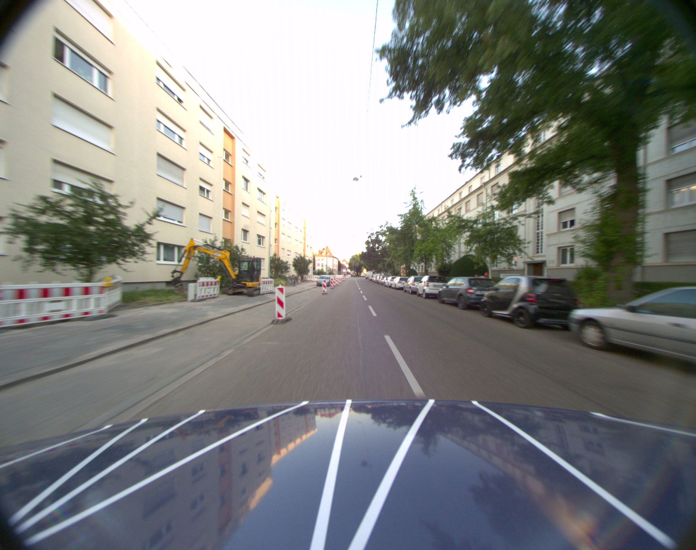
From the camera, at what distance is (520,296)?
7.21 meters

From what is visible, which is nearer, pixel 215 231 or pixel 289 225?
pixel 215 231

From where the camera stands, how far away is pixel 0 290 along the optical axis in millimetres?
8780

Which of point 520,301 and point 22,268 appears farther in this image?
point 22,268

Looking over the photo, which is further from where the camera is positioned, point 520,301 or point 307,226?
point 307,226

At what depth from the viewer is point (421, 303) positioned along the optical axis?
14011 millimetres

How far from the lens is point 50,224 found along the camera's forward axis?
27.8 feet

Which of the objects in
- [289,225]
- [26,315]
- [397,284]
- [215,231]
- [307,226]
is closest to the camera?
[26,315]

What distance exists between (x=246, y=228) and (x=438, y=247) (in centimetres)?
2190

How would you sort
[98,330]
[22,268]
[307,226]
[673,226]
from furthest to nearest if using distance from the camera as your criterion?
[307,226] → [673,226] → [22,268] → [98,330]

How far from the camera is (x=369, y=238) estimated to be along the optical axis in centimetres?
5951

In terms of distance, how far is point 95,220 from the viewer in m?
8.52

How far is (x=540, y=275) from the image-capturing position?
2392 centimetres

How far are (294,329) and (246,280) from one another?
9738mm

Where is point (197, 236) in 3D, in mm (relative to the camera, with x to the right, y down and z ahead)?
(-11642, -3134, 18766)

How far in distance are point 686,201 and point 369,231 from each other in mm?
47087

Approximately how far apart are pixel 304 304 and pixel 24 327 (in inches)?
386

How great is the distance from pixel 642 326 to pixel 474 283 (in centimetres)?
643

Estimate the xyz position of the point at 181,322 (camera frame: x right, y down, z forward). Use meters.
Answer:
(-5.47, 1.47, 7.99)

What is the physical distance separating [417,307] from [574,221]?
1861cm

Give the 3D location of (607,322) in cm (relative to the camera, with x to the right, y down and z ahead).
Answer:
(497, 86, 471)

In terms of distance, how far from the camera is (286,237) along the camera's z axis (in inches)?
1832

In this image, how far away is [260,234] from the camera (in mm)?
29415
